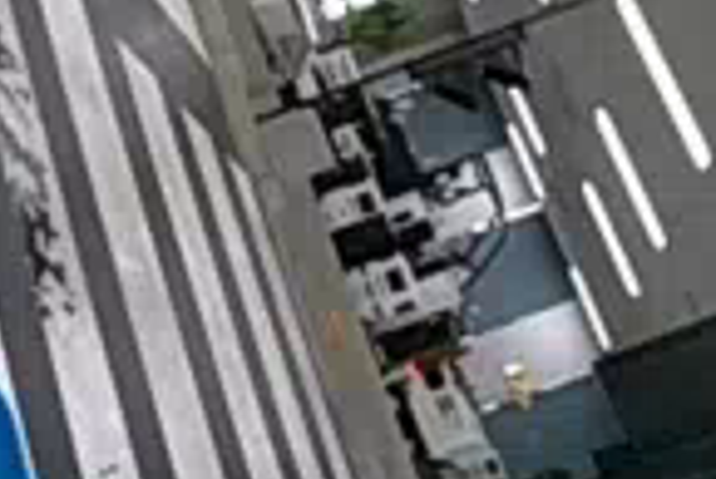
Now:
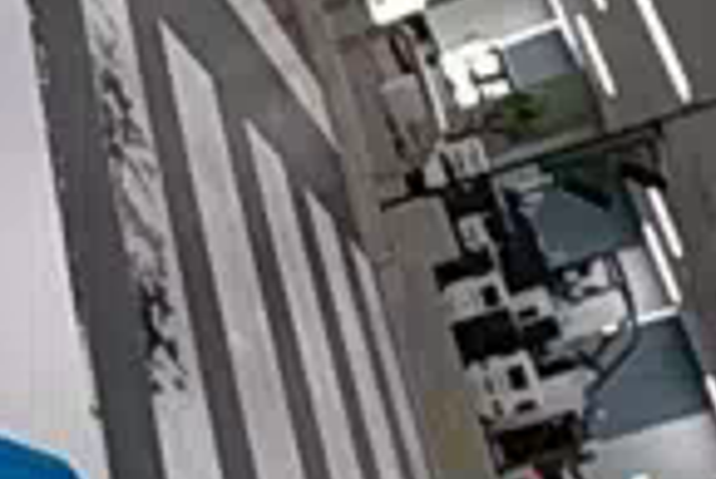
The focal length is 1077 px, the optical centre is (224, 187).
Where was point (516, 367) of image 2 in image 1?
[393, 270]
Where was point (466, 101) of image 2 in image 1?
[334, 12]
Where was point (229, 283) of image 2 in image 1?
[112, 205]
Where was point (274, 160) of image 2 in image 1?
[148, 80]
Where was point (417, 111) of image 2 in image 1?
[287, 24]
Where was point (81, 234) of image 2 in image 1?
out of view
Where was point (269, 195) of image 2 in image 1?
[145, 115]
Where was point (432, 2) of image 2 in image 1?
out of view
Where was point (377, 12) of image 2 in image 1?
out of view
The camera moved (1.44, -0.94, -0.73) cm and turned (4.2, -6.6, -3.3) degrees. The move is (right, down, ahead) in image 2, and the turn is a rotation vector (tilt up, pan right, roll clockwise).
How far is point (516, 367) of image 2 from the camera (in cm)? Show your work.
In image 1: (393, 270)
Lens distortion: small
Corrected for the turn = (393, 270) rotated by (-4.2, 6.6, 3.3) degrees = (518, 367)
Parallax in x = 518 - 516 = 2 px, too small to triangulate
Estimated depth ≈ 936.4 cm
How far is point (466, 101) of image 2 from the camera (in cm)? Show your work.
In image 1: (334, 12)
Lens distortion: small
Corrected for the turn = (334, 12) rotated by (-4.2, 6.6, 3.3) degrees = (468, 100)
Parallax in x = 468 - 466 = 2 px, too small to triangulate
Estimated depth ≈ 834.8 cm
